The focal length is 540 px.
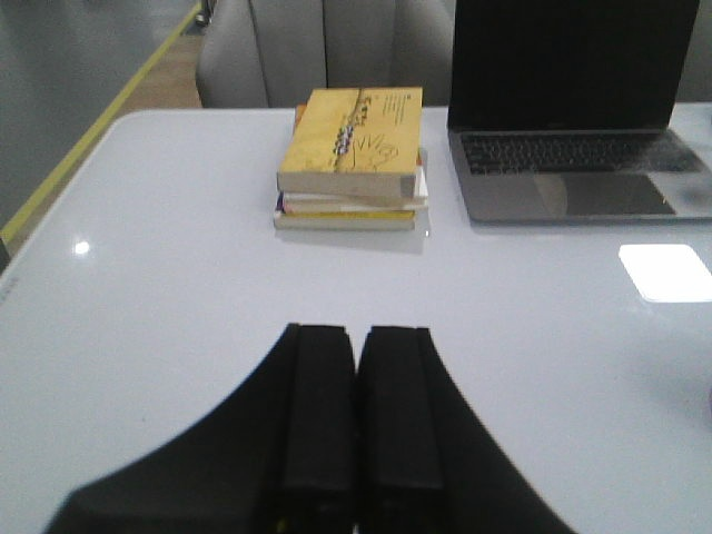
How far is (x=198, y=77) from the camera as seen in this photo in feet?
3.111

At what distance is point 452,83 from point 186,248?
406 mm

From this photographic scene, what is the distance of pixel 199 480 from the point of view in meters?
0.065

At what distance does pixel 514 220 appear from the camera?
0.593 meters

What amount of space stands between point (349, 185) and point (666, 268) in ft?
1.059

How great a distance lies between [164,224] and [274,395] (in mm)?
556

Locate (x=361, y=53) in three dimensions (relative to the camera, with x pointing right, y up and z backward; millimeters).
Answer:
(8, 364, -1057)

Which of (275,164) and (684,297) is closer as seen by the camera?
(684,297)

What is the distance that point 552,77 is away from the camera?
72.2 centimetres

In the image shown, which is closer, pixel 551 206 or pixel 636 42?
pixel 551 206

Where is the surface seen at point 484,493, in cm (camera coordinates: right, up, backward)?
(1.6, -3.1, -6.9)

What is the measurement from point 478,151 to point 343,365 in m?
0.643

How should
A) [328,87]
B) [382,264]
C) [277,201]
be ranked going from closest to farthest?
[382,264] < [277,201] < [328,87]

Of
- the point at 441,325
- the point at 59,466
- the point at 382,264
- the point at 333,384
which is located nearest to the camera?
the point at 333,384

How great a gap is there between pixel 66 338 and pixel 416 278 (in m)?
0.317

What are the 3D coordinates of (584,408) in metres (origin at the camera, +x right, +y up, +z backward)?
(0.170, -0.125, -0.412)

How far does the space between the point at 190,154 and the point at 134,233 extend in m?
0.174

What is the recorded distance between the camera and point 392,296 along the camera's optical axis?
51.2cm

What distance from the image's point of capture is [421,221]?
0.605 meters

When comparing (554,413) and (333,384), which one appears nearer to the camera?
(333,384)

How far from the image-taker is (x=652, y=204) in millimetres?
609

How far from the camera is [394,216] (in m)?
0.584

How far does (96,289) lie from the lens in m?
0.521
